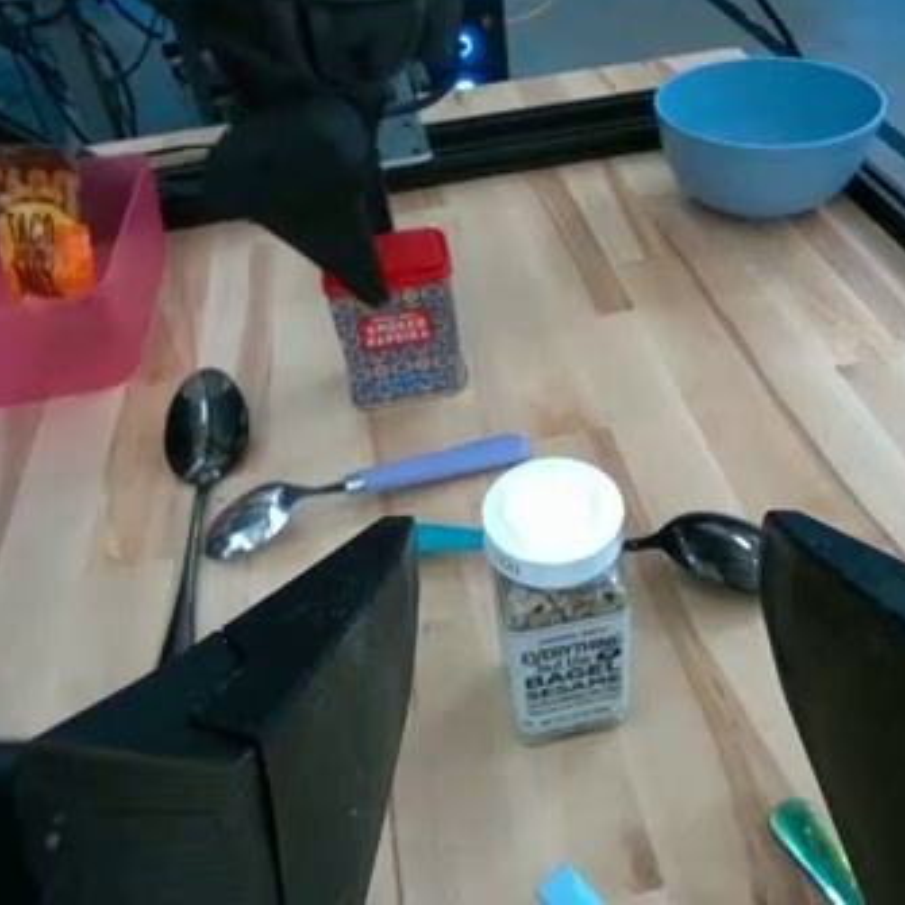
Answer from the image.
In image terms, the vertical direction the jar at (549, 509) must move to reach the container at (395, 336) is up.
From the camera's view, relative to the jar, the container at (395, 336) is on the left.
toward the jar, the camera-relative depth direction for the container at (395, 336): closer
